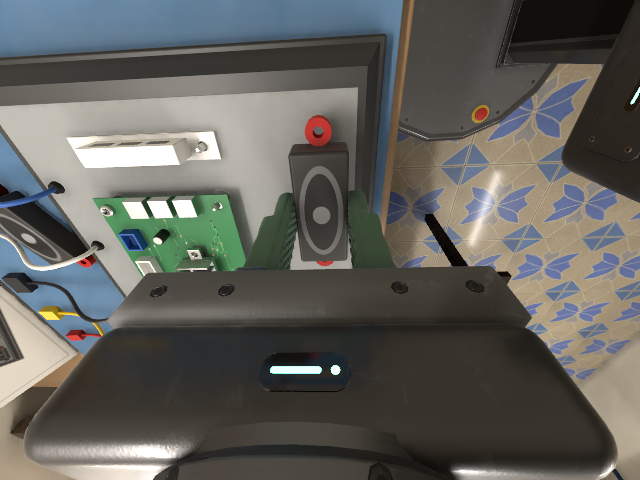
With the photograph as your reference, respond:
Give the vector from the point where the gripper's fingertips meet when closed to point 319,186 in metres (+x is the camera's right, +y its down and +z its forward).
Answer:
(-0.002, -0.007, -0.024)

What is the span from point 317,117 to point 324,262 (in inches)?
3.89

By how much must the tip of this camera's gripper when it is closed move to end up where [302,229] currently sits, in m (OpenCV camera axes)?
(-0.012, 0.016, -0.007)

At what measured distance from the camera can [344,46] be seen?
0.148m

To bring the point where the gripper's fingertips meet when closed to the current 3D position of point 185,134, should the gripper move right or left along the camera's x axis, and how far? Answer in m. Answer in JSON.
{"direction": "left", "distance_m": 0.089}

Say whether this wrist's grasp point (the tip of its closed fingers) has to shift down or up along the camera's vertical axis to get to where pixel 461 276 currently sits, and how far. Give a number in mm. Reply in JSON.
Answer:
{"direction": "down", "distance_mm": 33}

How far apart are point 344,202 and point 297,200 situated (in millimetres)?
27

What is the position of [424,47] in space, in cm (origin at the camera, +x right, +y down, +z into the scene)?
(27.1, -49.9, 64.7)

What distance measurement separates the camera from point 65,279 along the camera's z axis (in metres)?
0.292

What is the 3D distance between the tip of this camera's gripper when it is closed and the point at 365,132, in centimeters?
5.6

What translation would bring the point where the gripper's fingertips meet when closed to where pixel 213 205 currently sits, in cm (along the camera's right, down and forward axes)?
(-7.8, -0.2, 1.7)

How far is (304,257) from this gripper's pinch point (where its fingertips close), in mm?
37

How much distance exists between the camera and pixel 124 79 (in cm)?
14.8

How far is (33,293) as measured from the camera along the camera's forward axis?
308 mm

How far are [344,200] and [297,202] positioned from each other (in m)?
0.027

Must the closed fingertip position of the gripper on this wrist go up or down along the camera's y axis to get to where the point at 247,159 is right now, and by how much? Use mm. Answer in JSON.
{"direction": "up", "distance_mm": 33}

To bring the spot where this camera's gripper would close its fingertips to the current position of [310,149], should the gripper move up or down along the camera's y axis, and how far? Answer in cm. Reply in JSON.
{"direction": "up", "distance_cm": 2.5}

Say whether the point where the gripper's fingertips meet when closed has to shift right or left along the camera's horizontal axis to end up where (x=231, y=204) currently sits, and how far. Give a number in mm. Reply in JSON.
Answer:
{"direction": "left", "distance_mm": 70}

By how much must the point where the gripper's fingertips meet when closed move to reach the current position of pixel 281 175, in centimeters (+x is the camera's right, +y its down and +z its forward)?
(-2.9, -2.4, 1.7)

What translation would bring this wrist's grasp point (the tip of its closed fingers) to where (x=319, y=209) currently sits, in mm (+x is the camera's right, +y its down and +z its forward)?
(-2, 5, -16)
